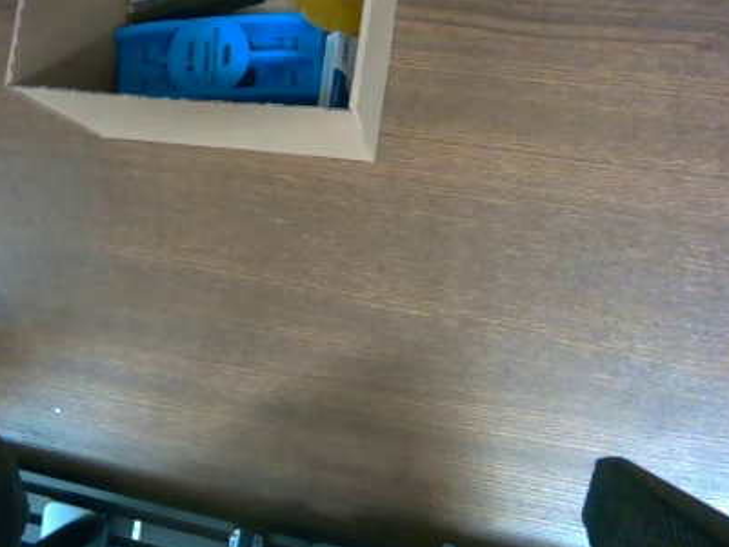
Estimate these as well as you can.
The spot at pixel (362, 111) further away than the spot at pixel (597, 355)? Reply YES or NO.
NO
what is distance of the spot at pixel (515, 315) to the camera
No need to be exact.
approximately 36 centimetres
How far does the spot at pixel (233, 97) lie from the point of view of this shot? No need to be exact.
approximately 36 centimetres
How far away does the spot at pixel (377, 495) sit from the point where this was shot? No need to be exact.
approximately 37 centimetres
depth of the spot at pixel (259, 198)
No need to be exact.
approximately 38 centimetres
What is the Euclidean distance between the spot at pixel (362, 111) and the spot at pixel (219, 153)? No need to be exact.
approximately 13 centimetres
